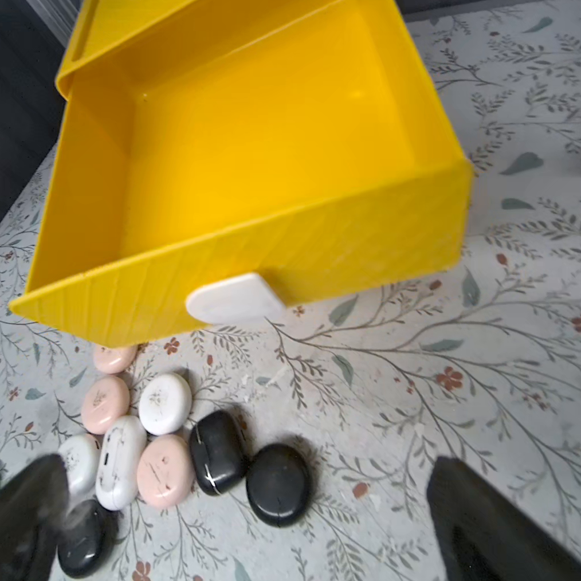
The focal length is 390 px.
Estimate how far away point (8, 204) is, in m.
0.710
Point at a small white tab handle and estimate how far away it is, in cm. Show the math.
Location: (239, 299)
Endpoints: (187, 311), (274, 291)
Span in the image = √((274 − 187)² + (311 − 291)²) = 89 px
Physical span ≈ 3.7 cm
Distance from the camera = focal length × physical span / span in the image = 390 × 3.7 / 89 = 16.2 cm
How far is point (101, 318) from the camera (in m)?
0.182
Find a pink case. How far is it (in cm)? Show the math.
Location: (167, 473)
Endpoints: (137, 477), (193, 466)
Span in the image = √((193 − 137)² + (477 − 466)²) = 57 px
Physical span ≈ 4.8 cm
Distance from the camera = focal length × physical span / span in the image = 390 × 4.8 / 57 = 32.8 cm
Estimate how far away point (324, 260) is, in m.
0.151
